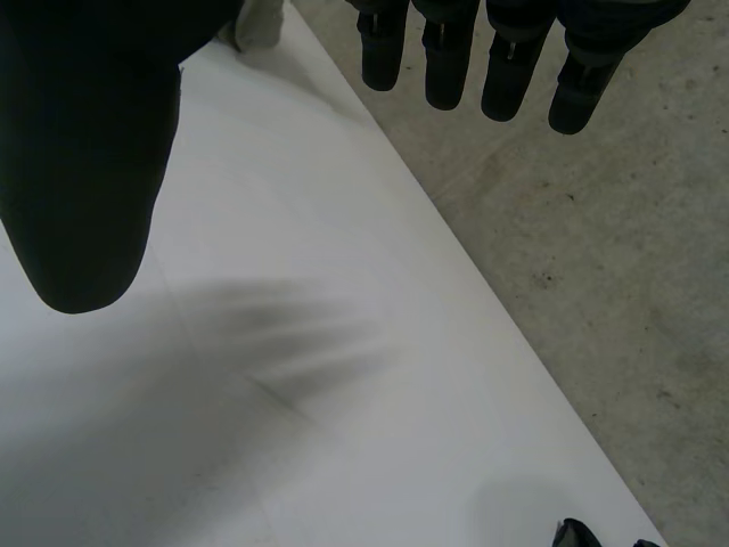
what is distance of the white table near (284, 433) to the camera
Reply in plain English.
The depth is 22.7 centimeters.
Give the depth of point (625, 66) relative to the camera. Reply in plain English.
Approximately 58.9 centimeters.
Range to point (657, 76)? Reply in plain English.
Roughly 57.1 centimeters.
